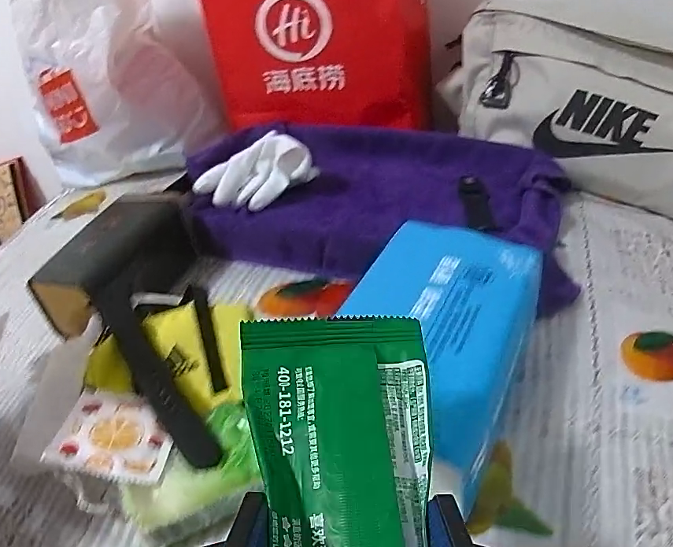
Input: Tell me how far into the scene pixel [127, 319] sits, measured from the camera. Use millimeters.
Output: I'd say 272 millimeters.
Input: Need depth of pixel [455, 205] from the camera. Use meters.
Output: Somewhere near 0.419 meters.
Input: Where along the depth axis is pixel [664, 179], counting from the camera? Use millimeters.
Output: It's 378 millimeters away.
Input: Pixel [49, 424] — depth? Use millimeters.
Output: Maybe 223 millimeters.
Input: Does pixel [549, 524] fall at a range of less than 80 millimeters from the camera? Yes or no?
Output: no
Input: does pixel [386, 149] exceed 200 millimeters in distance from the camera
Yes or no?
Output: yes
